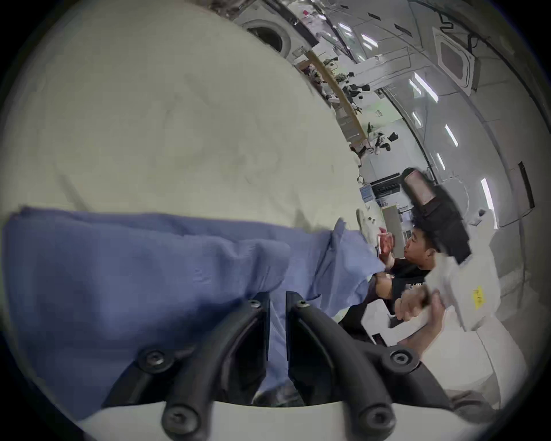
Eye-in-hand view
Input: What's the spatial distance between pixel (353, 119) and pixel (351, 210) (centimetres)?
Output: 170.9cm
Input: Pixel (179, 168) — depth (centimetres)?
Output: 10.7cm
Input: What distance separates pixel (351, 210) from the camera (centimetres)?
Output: 46.2cm
